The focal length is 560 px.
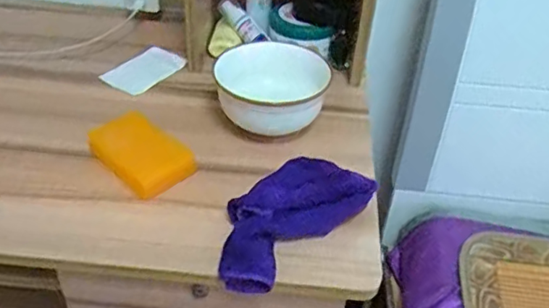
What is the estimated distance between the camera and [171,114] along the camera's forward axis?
64.9 centimetres

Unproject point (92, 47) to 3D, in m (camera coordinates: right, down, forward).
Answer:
(-0.246, -0.144, 0.753)

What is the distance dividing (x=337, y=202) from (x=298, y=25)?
1.011ft

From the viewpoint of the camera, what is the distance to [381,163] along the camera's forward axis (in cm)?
100.7

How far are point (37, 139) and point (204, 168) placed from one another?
0.621 feet

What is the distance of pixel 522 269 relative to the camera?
2.690ft

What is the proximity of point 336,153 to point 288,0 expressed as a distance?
0.850 feet

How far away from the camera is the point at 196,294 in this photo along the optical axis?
52.7cm

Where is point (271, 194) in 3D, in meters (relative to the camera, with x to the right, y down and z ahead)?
(-0.003, 0.036, 0.505)

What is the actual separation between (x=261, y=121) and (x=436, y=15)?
1.061 ft

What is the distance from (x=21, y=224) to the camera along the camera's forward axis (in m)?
0.511

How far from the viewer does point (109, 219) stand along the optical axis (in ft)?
1.710

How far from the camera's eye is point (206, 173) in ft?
1.917

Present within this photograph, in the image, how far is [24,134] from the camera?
0.618 meters

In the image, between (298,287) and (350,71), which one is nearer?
(298,287)

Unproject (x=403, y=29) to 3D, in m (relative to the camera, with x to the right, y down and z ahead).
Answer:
(0.207, -0.200, 0.890)

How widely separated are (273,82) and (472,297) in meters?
0.415

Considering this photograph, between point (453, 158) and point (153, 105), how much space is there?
47.9 centimetres

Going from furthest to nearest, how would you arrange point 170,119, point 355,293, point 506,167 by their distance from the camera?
point 506,167, point 170,119, point 355,293

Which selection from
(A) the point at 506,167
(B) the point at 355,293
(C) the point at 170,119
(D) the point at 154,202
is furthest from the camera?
(A) the point at 506,167

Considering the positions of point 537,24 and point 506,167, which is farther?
point 506,167

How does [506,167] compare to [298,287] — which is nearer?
[298,287]

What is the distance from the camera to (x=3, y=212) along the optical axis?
1.722 ft
